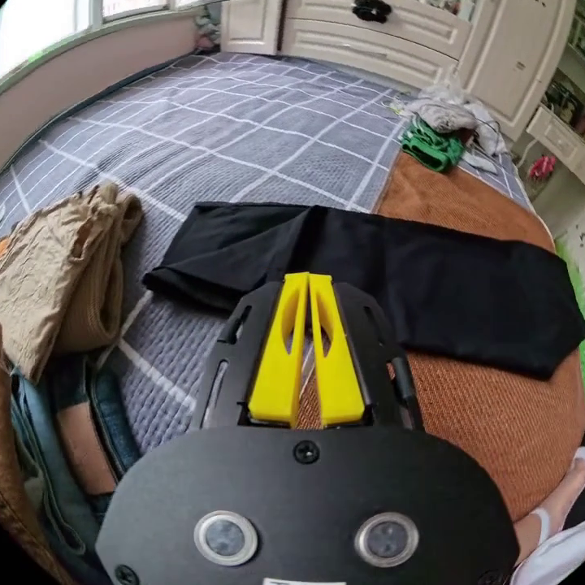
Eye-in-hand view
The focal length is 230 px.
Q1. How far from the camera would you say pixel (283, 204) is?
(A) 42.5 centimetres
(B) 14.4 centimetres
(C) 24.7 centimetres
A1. (A)

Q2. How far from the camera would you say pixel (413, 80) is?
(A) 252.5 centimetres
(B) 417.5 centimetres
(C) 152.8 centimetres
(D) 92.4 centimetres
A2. (D)

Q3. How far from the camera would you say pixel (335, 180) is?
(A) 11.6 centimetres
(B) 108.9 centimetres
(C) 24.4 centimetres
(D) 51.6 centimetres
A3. (D)

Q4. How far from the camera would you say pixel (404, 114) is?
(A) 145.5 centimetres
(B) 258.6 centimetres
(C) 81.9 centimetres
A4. (C)

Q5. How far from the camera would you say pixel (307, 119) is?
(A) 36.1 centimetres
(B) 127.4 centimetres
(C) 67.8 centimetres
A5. (C)

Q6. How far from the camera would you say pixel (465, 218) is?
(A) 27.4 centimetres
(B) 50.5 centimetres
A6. (B)

